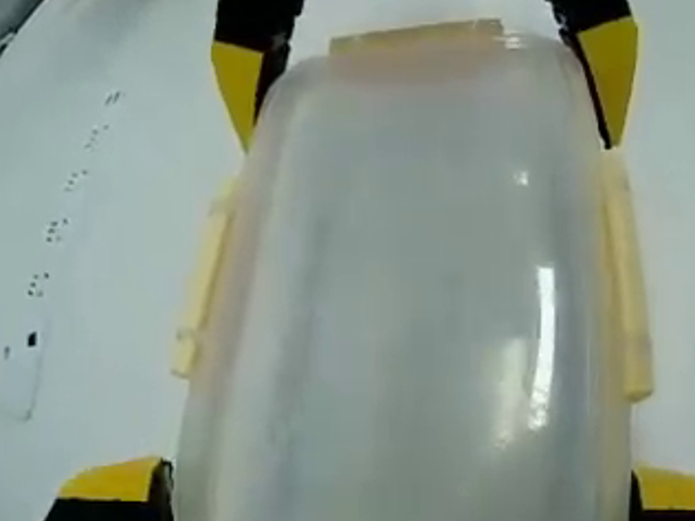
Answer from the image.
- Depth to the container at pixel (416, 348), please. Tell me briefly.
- Roughly 104mm.
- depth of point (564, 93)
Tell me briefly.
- Roughly 121mm.
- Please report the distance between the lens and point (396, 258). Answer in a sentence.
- It's about 116mm away.
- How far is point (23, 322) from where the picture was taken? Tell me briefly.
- Close to 274mm.
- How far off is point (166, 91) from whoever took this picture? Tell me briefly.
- Close to 323mm.
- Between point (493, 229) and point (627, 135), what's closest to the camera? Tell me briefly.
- Point (493, 229), by the look of it.
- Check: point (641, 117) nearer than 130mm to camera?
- No
